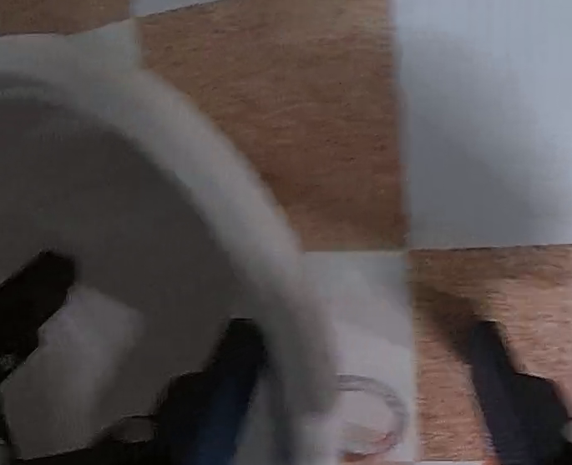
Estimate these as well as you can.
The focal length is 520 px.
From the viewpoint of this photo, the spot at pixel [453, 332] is 0.14 meters away.
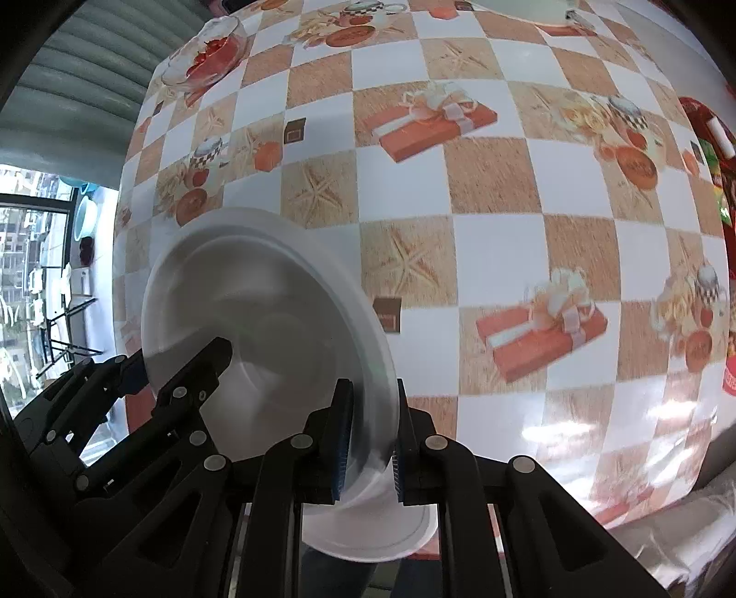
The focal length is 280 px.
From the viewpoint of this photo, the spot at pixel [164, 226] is 0.25 meters away.
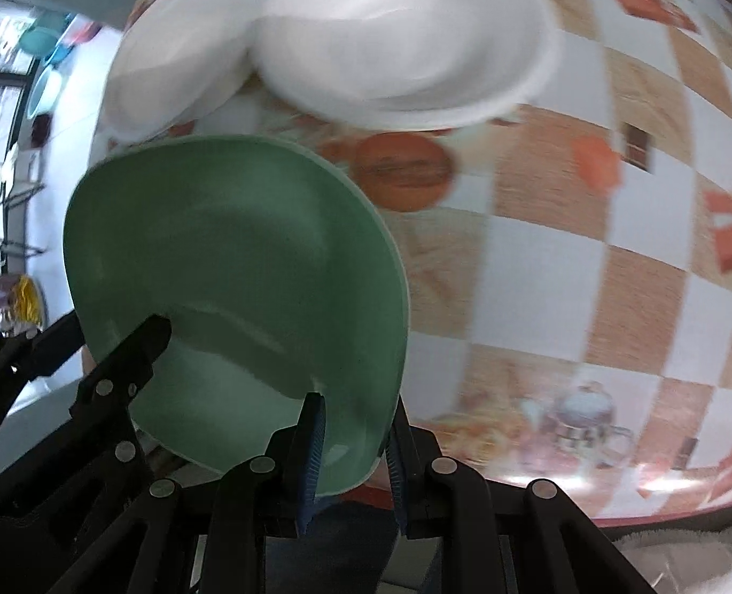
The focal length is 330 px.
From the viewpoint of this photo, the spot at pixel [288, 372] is 0.12 meters away.
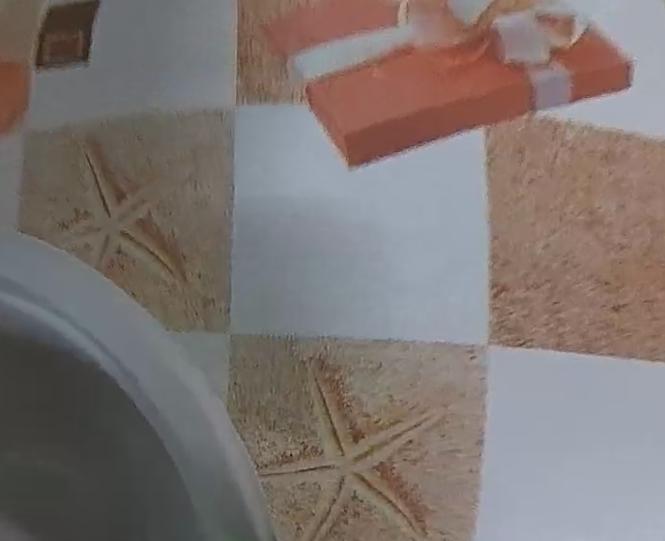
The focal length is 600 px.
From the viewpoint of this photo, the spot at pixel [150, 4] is 0.18 meters away.
